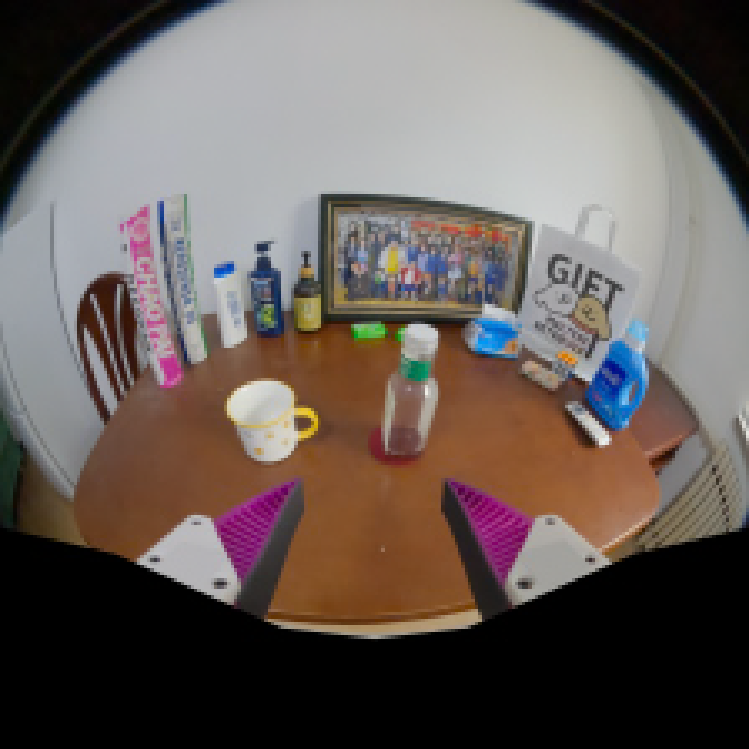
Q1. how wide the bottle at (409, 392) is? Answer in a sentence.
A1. Edge to edge, the bottle at (409, 392) spans 2.4 in.

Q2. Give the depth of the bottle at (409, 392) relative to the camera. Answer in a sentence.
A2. Relative to the camera, the bottle at (409, 392) sits at a depth of 13.5 in.

